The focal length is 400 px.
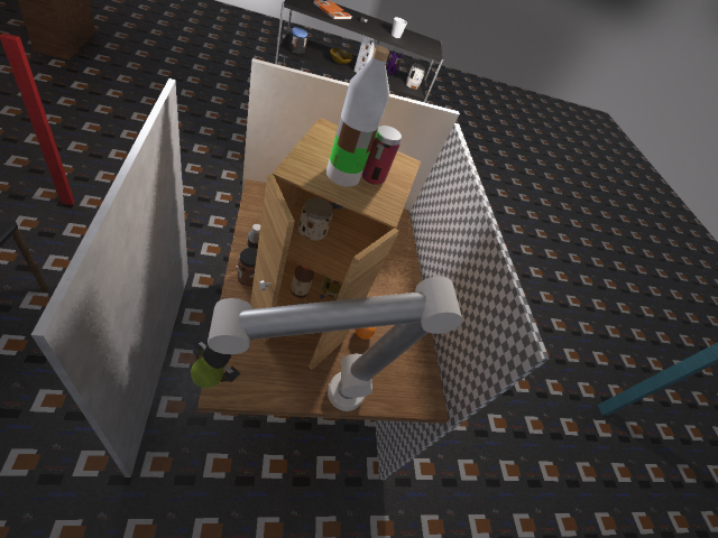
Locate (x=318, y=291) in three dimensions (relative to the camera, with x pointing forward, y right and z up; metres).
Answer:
(1.414, -0.145, -0.082)

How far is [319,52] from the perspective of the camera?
2276mm

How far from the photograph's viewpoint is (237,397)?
3.658ft

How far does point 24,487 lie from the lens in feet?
4.75

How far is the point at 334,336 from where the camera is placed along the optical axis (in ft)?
3.82

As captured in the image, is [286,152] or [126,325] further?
[286,152]

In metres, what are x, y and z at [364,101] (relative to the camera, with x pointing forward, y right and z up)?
(0.819, 0.010, 0.345)

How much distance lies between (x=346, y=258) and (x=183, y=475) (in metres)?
1.17

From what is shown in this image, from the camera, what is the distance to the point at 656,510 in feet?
6.83

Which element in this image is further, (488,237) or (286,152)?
(286,152)

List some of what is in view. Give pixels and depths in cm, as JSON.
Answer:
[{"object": "bottle", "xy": [302, 281], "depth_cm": 130.8}, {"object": "jar", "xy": [315, 219], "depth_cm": 113.4}]

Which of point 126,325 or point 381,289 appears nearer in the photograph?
point 126,325

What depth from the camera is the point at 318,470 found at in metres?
1.75

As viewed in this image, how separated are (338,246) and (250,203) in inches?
22.59

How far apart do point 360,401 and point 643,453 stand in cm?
207.8

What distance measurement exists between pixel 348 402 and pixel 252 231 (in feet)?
2.12

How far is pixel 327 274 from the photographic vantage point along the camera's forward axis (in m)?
1.14

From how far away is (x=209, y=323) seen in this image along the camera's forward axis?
2.05 m
